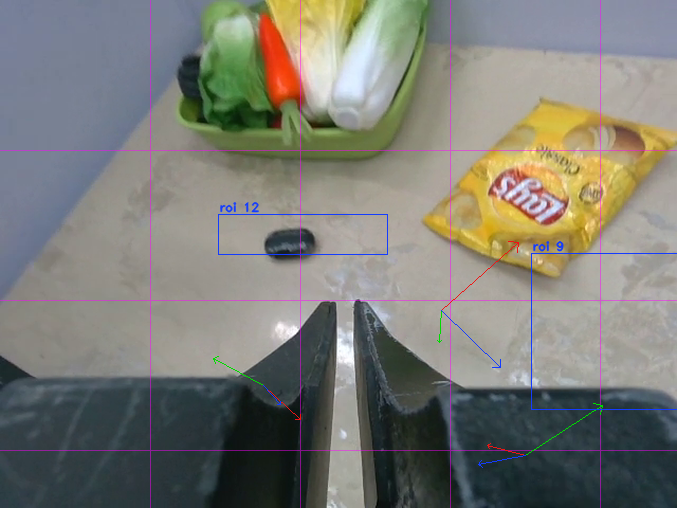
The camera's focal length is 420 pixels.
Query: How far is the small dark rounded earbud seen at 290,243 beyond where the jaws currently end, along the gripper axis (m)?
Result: Roughly 0.267 meters.
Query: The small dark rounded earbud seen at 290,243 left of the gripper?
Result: Yes.
